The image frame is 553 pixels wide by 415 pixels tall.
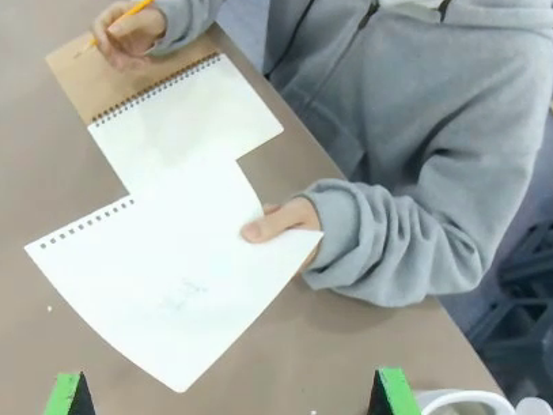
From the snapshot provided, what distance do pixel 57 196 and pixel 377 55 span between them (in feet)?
1.36

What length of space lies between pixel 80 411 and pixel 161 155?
1.629 ft

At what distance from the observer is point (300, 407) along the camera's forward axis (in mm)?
524

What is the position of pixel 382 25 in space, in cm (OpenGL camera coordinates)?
(12.1, 21.2, -53.6)

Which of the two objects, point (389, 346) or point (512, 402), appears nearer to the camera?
point (389, 346)

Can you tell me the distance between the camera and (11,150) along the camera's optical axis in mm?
565

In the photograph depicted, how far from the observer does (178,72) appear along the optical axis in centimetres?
63.6

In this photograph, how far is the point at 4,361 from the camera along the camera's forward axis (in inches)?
19.01

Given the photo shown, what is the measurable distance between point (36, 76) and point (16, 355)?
365 mm

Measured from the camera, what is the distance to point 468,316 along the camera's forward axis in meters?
1.58

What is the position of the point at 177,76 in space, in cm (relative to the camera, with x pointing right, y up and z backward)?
(-13.0, 17.5, -63.4)

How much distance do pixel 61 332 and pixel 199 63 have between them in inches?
15.18

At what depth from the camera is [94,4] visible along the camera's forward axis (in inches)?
25.83

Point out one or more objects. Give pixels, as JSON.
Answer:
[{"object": "flat sheet", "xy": [173, 274]}]

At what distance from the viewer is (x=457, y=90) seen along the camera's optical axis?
19.96 inches

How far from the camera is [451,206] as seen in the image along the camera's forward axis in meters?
0.54

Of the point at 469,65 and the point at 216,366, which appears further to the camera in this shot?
the point at 216,366

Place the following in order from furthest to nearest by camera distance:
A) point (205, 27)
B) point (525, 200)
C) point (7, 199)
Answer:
point (525, 200)
point (205, 27)
point (7, 199)
